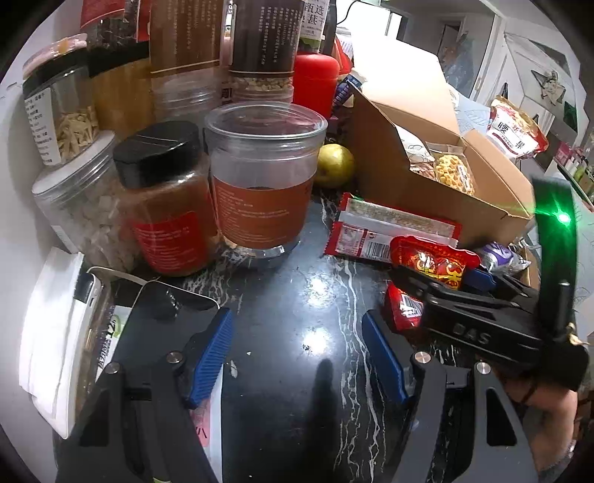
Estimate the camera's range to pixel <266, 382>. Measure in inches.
5.3 inches or so.
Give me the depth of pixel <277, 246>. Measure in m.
0.189 meters.
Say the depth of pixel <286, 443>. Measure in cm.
Looks like 10.8 centimeters.
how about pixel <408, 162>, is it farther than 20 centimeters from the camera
No
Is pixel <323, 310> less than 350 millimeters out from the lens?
Yes
